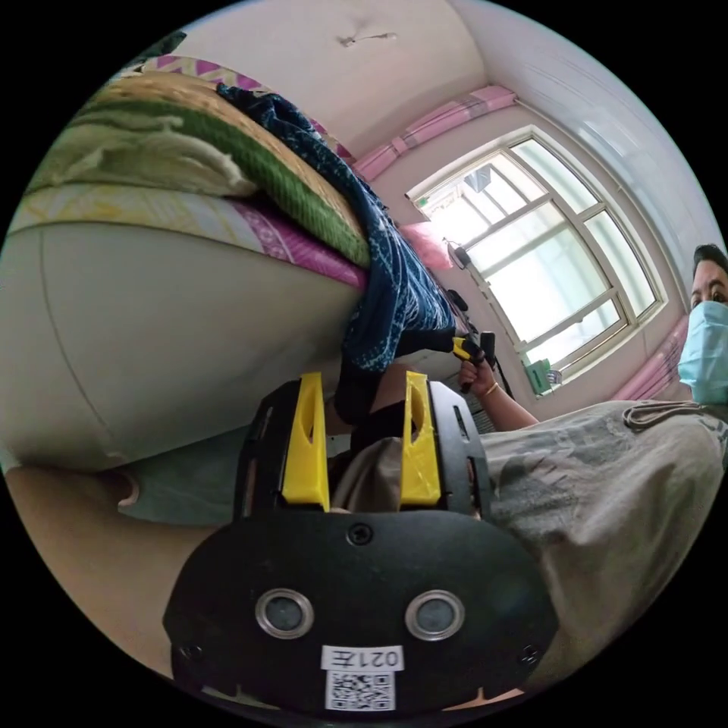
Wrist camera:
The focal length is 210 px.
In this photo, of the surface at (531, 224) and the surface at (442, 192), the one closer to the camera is the surface at (531, 224).
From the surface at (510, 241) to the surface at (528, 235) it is 22 cm.
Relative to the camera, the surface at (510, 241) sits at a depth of 160 cm.
